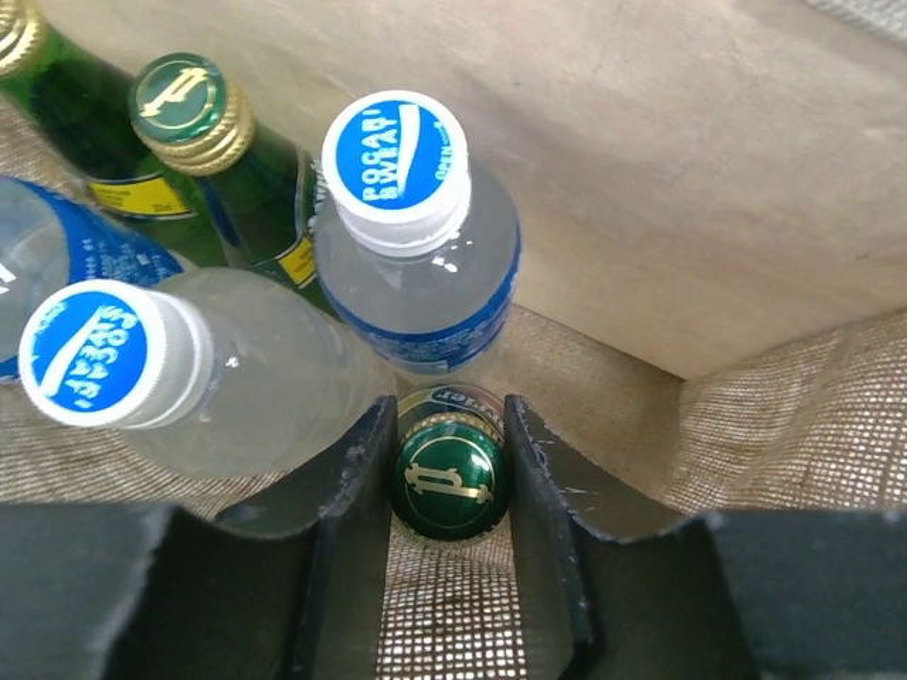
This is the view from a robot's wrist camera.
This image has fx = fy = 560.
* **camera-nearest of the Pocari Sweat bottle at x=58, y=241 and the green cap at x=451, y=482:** the green cap
